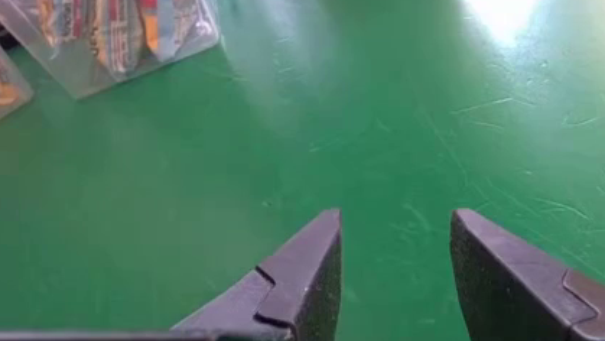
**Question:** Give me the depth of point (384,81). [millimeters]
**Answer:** That's 307 mm.

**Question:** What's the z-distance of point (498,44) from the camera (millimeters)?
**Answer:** It's 297 mm away.

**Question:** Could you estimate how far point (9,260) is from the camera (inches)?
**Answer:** About 12.1 in.

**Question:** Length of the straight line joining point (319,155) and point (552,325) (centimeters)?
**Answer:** Roughly 22.0 cm in a straight line.

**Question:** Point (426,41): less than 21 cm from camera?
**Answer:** no

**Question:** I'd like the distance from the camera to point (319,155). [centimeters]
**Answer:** It's 27.6 cm away.

